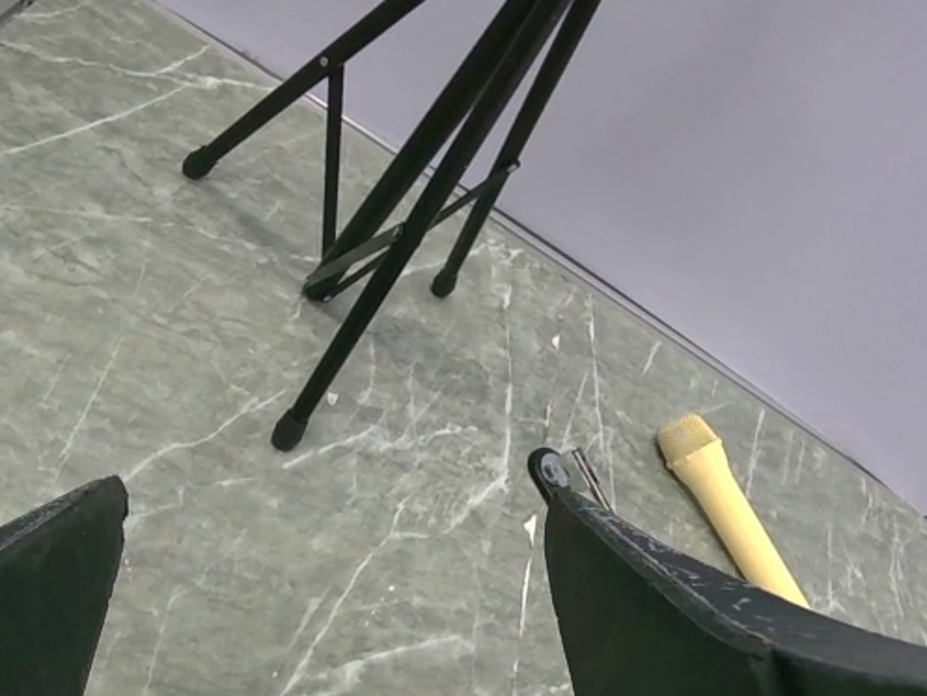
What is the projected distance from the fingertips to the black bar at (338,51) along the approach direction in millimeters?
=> 340 mm ahead.
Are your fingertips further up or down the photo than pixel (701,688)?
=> In the photo, the fingertips appear further up.
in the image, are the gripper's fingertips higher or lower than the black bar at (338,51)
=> The gripper's fingertips are lower in the image.
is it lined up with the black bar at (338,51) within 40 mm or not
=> no
